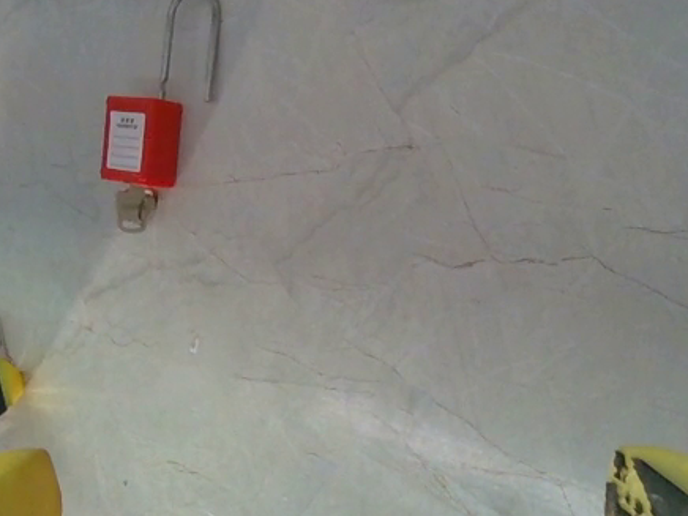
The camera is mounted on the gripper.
Query: Need the camera-distance difference: pixel <33, 430> minus pixel <177, 103>.
Result: 96 millimetres
Query: From where this photo was taken, how far away is pixel <404, 172>?
Result: 259 millimetres
Query: Measure how far pixel <406, 474> and pixel <177, 103> are from each other.
Result: 214 millimetres
Query: I'd like the distance from the camera to pixel <414, 256>.
Result: 260 millimetres
Query: Based on this photo, what's the distance between pixel <335, 41> and pixel <458, 199>?
Result: 91 millimetres
